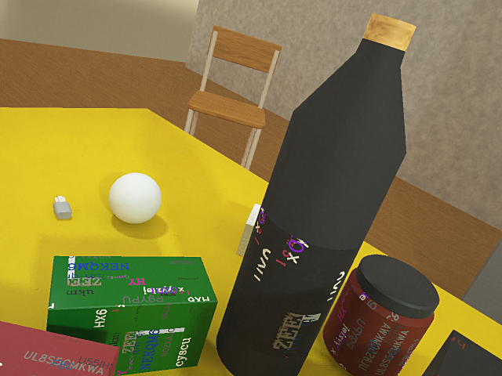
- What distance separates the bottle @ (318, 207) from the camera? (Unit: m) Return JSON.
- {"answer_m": 0.27}
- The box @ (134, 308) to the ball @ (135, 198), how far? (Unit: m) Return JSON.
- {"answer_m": 0.21}
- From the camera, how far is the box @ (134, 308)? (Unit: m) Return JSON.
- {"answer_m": 0.28}
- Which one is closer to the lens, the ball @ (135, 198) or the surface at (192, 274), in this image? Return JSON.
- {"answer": "surface at (192, 274)"}
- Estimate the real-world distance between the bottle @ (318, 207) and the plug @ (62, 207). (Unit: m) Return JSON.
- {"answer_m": 0.35}
